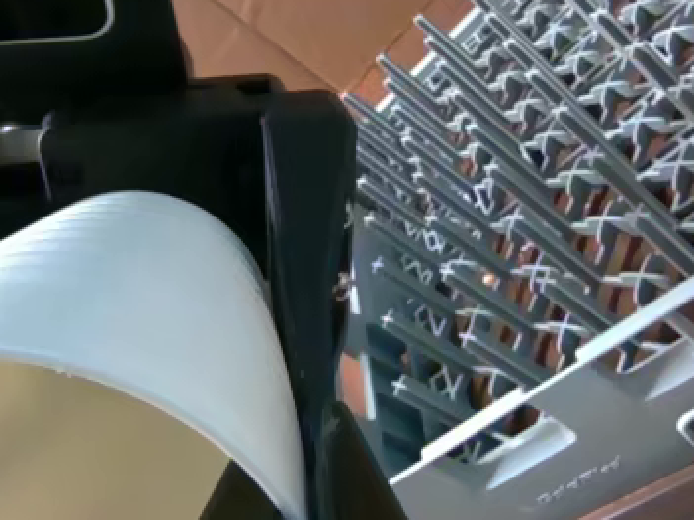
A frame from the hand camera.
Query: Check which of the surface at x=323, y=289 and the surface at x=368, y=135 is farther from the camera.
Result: the surface at x=368, y=135
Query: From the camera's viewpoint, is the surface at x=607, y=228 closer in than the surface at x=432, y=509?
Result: no
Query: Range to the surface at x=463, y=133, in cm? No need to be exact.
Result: ~57 cm
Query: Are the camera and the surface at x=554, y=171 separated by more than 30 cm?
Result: yes
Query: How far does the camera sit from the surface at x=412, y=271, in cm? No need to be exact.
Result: ~51 cm
